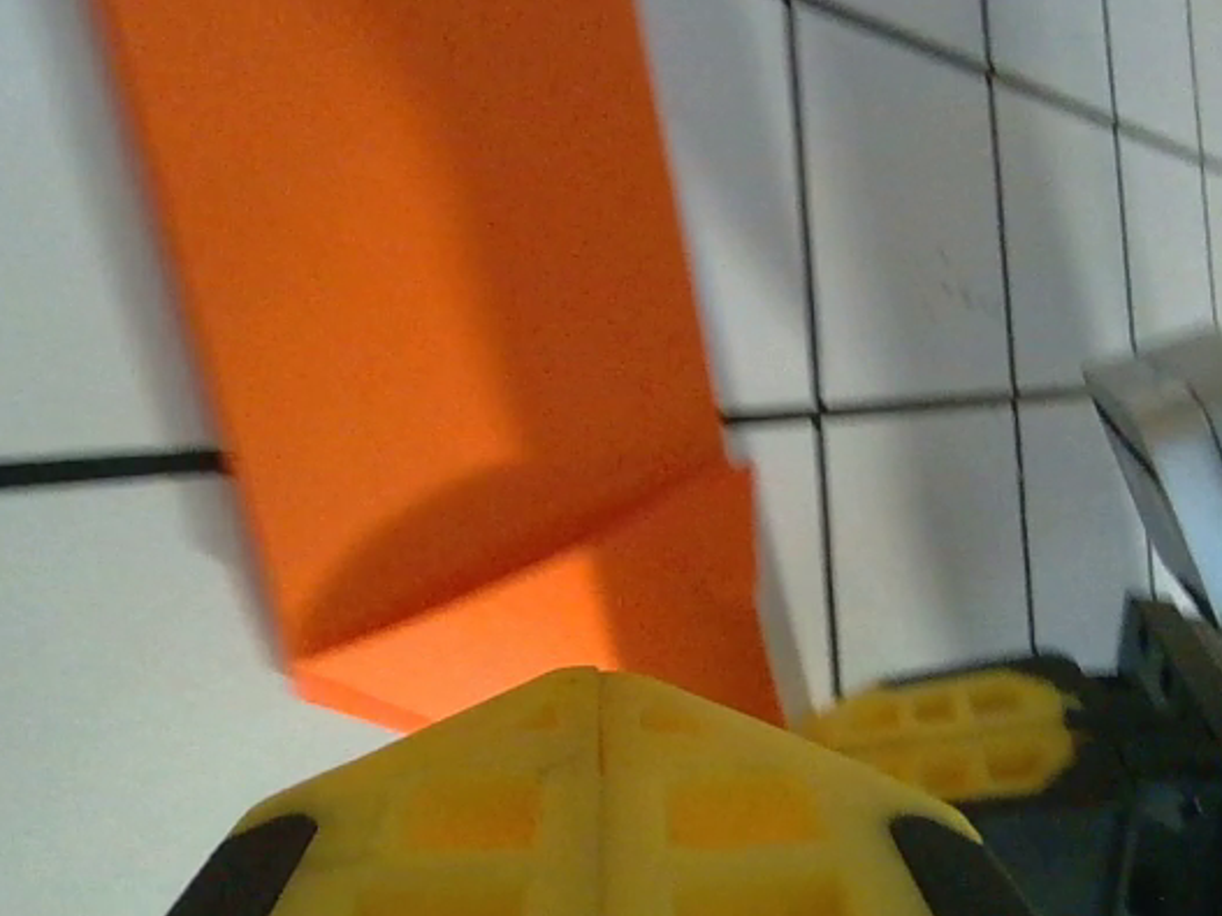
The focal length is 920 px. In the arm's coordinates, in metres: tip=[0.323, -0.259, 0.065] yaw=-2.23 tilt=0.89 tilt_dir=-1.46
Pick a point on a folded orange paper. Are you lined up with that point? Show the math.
Folded orange paper: at (418, 244)
Where the gripper would land if lowered vertically: (348, 653)
Gap right in the image ≈ 0.010 m
Gap up in the image ≈ 0.062 m
Image right, in the arm's axes = (cos(yaw), sin(yaw)) = (cos(-2.23), sin(-2.23)) = (-0.612, -0.790)
Image up, in the arm's axes = (-sin(yaw), cos(yaw)) = (0.790, -0.612)
Move = gap right × image right + gap up × image up = 0.010 × (-0.612, -0.790) + 0.062 × (0.790, -0.612) = (0.043, -0.046) m
Target = tip + move = (0.323, -0.259) + (0.043, -0.046) = (0.366, -0.305) m
Length of the move = √(0.043² + (-0.046)²) = 0.063 m
Lined up (within 0.02 m)? 0.063 ≥ 0.02, so no
